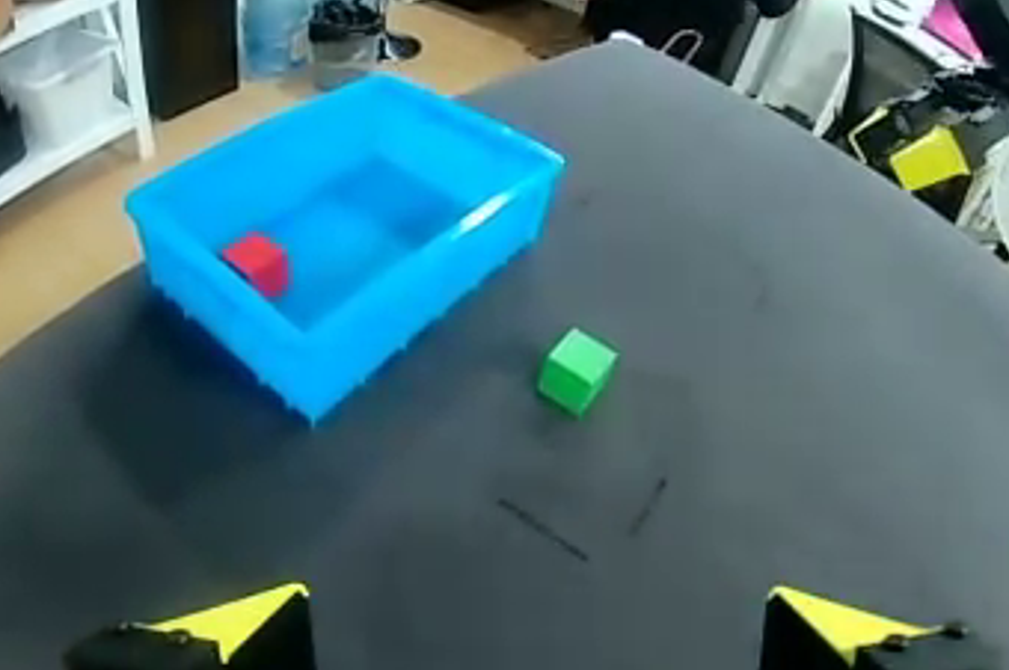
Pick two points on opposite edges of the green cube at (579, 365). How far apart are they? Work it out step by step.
Real size ≈ 4.1 cm
Edge pixels: (556, 404), (595, 341)
Size in the image = √((595 − 556)² + (404 − 341)²) = 74 px
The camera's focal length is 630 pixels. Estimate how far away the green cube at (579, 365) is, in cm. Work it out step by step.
Distance from the camera = focal length × real size ÷ size in the image = 630 × 4.1 ÷ 74 = 34.9 cm
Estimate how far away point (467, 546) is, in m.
0.286
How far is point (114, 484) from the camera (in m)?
0.259
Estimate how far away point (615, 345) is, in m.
0.394
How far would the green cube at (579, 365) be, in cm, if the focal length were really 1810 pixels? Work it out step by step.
Distance from the camera = focal length × real size ÷ size in the image = 1810 × 4.1 ÷ 74 = 100.3 cm
